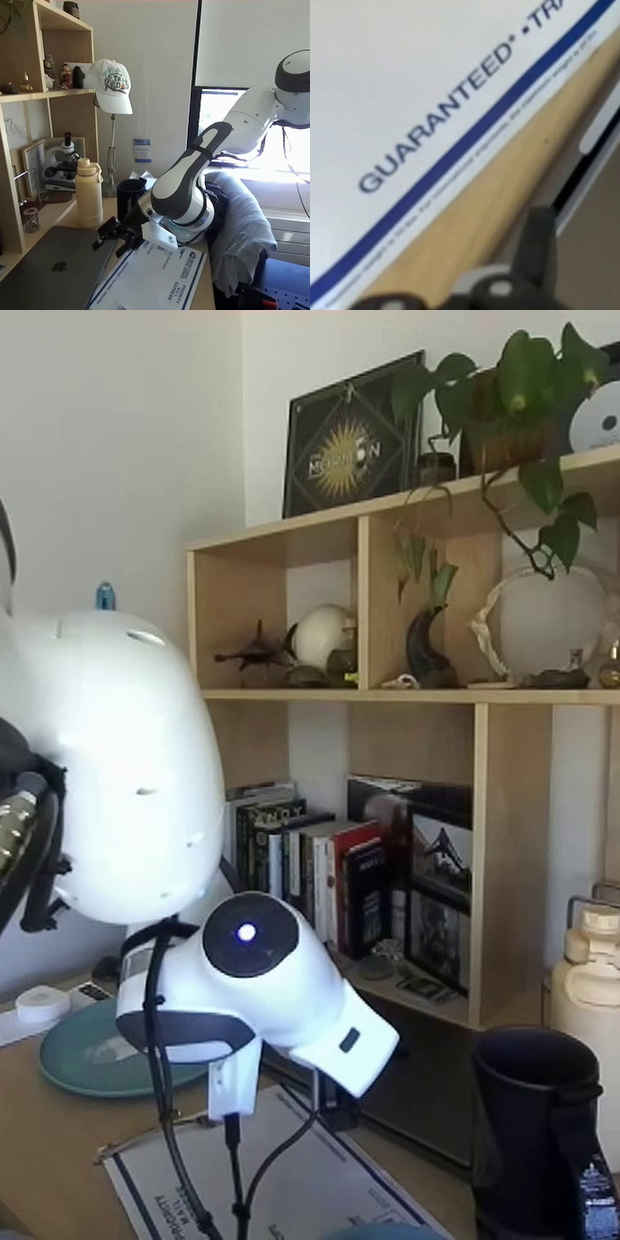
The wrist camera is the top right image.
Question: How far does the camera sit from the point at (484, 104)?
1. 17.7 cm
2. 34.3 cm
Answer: 1.

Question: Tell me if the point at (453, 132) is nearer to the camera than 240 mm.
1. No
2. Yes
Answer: 2.

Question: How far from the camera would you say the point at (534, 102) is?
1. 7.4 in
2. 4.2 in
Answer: 1.

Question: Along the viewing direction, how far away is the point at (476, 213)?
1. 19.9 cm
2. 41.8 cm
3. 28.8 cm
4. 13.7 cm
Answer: 1.

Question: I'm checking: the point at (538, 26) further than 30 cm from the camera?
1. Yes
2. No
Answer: 2.

